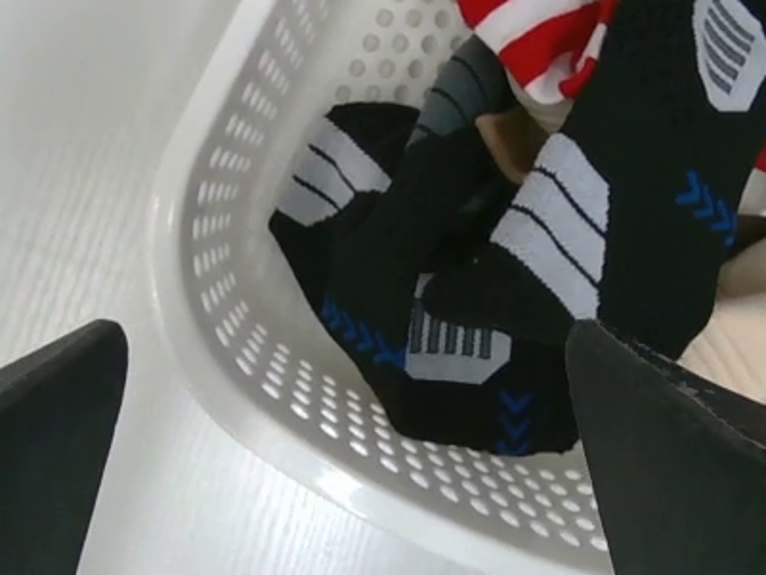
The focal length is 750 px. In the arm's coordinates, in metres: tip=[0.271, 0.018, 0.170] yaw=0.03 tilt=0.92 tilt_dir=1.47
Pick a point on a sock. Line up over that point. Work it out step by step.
Sock: at (616, 234)
Where the gripper would land: (285, 303)
Offset right in the image: about 0.101 m
Offset up in the image: about 0.025 m
Image right, in the arm's axes = (cos(yaw), sin(yaw)) = (cos(0.03), sin(0.03)) = (1.000, 0.030)
Image up, in the arm's axes = (-sin(yaw), cos(yaw)) = (-0.030, 1.000)
Move = offset right * image right + offset up * image up = 0.101 * (1.000, 0.030) + 0.025 * (-0.030, 1.000) = (0.100, 0.028) m
Target = tip + move = (0.271, 0.018) + (0.100, 0.028) = (0.371, 0.046) m
Length of the move = sqrt(0.100^2 + 0.028^2) = 0.104 m
Lined up to begin with (within 0.02 m)? 0.104 >= 0.02, so no
